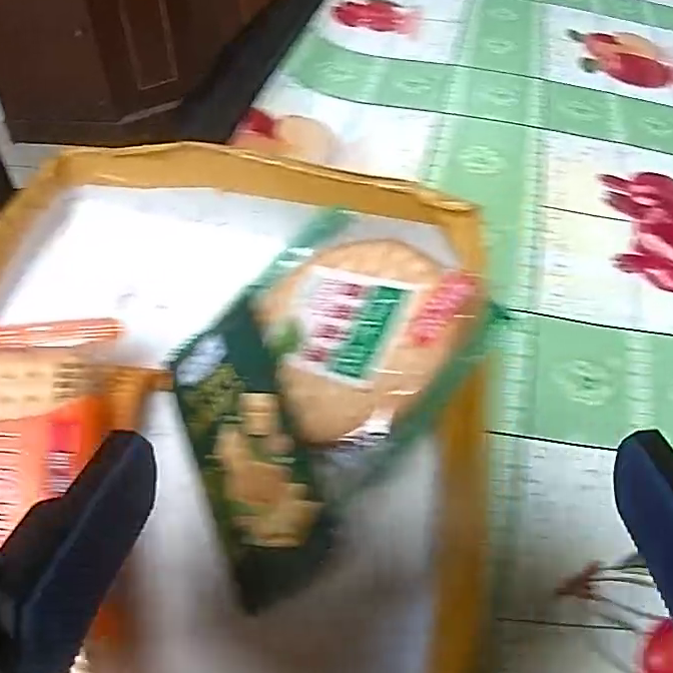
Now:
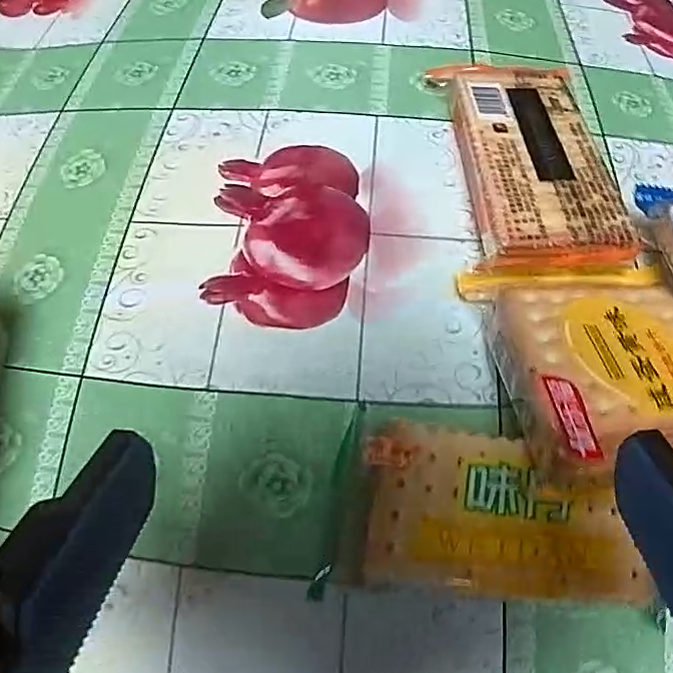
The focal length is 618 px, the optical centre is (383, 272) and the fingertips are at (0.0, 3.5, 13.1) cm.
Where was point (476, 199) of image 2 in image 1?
out of view
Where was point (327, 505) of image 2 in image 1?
out of view
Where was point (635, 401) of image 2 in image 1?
out of view
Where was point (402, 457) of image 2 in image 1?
out of view
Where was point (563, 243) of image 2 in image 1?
out of view
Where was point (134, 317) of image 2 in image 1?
[566, 275]
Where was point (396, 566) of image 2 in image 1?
out of view
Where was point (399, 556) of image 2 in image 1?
out of view
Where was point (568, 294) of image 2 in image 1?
out of view
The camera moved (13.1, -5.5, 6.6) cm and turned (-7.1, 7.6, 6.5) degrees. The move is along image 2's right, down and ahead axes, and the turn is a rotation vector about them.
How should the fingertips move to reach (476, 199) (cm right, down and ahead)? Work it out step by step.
Same point in image 1: out of view, so can't triangulate
Estimated depth ≈ 23.0 cm
Right of the camera = (x - centre x) * depth / focal length = (476 - 383) * 23.0 / 618 = 3.5 cm
Down from the camera = (y - centre y) * depth / focal length = (199 - 272) * 23.0 / 618 = -2.7 cm
Offset = (right, down, depth) - fingertips = (3.5, -2.7, 23.0) - (0.0, 3.5, 13.1) = (3.5, -6.2, 9.9) cm
Is that point where the fingertips would close? no
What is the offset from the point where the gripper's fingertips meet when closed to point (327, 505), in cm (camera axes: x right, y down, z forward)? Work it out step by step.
Same point in image 1: out of view, so can't triangulate
Estimated depth ≈ 17.4 cm
Right of the camera ≈ -1.6 cm
Down from the camera ≈ 6.9 cm
Offset = (right, down, depth) - fingertips = (-1.6, 6.9, 17.4) - (0.0, 3.5, 13.1) = (-1.6, 3.4, 4.3) cm
Is that point where the fingertips would close? no
